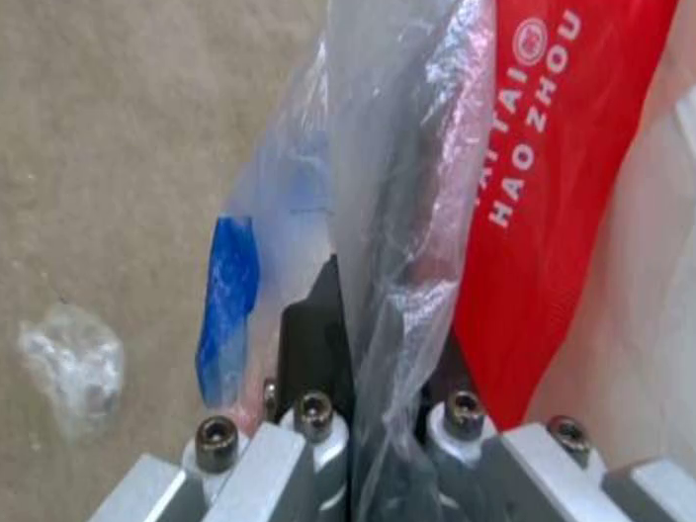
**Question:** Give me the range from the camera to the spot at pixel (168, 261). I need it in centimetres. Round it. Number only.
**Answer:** 59

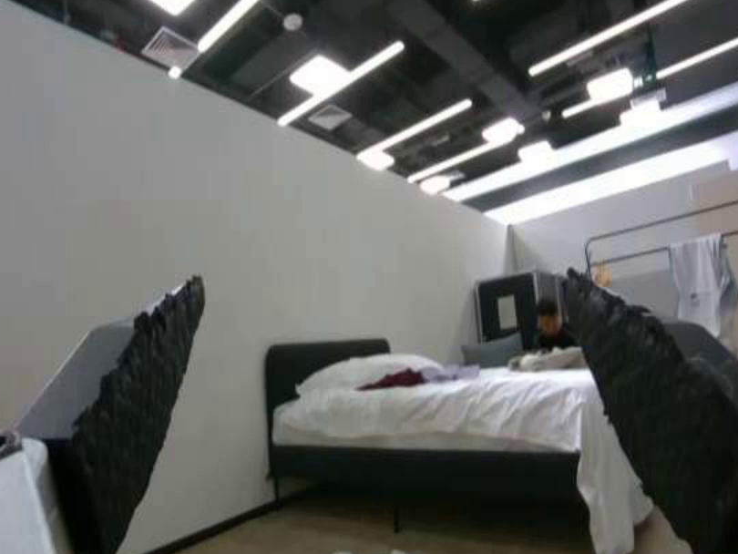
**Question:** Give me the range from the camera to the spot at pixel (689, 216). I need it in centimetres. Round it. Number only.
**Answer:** 505

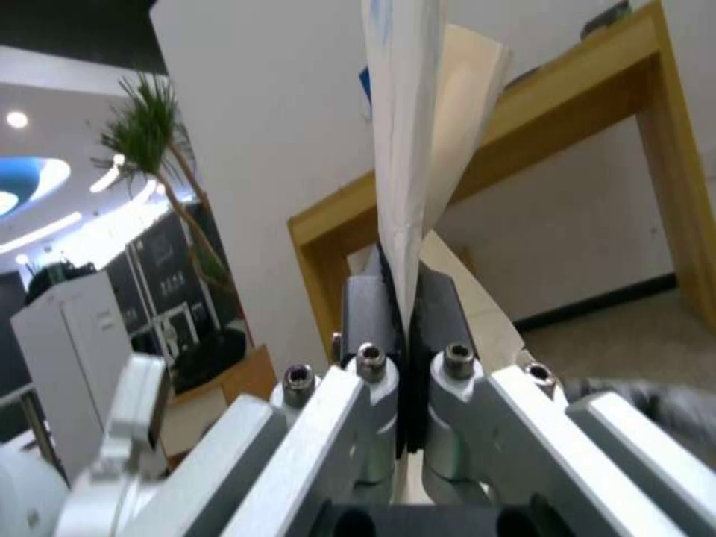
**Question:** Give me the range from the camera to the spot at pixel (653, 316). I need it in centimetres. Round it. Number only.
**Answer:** 131

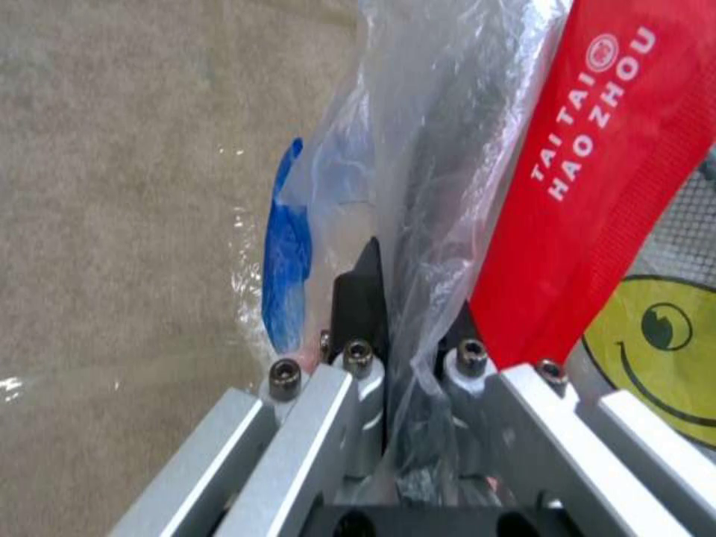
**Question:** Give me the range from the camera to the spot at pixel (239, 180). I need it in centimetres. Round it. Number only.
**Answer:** 59

